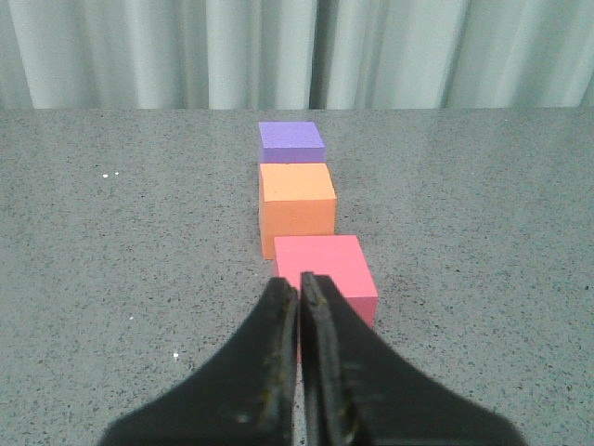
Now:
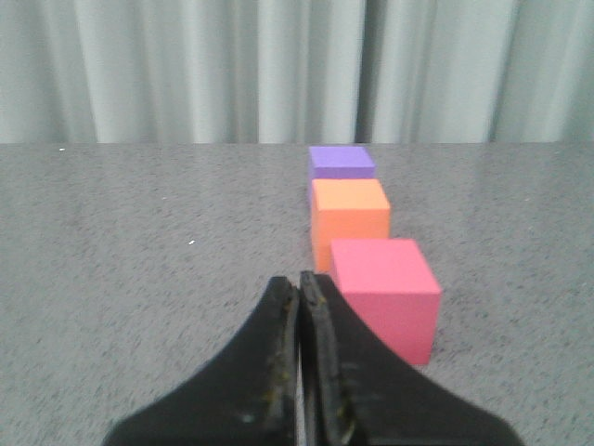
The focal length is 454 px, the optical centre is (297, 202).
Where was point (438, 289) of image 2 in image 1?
[374, 294]
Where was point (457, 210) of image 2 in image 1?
[405, 186]
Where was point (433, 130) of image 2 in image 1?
[389, 94]
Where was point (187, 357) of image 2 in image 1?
[128, 361]
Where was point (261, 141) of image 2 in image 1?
[211, 106]
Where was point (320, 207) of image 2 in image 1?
[267, 198]
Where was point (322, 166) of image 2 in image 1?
[271, 147]
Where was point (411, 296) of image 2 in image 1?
[348, 302]
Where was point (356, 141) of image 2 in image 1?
[310, 107]
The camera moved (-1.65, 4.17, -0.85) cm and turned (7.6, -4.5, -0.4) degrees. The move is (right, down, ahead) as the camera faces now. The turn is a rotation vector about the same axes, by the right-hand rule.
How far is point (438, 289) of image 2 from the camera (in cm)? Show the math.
In image 1: (374, 294)
Lens distortion: small
With the camera's turn undone = (374, 294) rotated by (-7.6, 4.5, 0.4) degrees = (414, 362)
Parallax in y = 362 - 289 = 73 px
Pixels from centre = 362 - 202 = 160 px
Depth = (focal length * move down - pixels from centre * move ahead) / parallax = (454 * 4.17 - 160 * (-0.85)) / 73 = (1893.18 - (-136)) / 73 = 2029.18 / 73 = 27.8 cm
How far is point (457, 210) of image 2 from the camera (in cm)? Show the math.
In image 1: (405, 186)
Lens distortion: small
With the camera's turn undone = (405, 186) rotated by (-7.6, 4.5, 0.4) degrees = (444, 248)
Parallax in y = 248 - 210 = 38 px
Pixels from centre = 248 - 202 = 46 px
Depth = (focal length * move down - pixels from centre * move ahead) / parallax = (454 * 4.17 - 46 * (-0.85)) / 38 = (1893.18 - (-39.1)) / 38 = 1932.28 / 38 = 50.8 cm
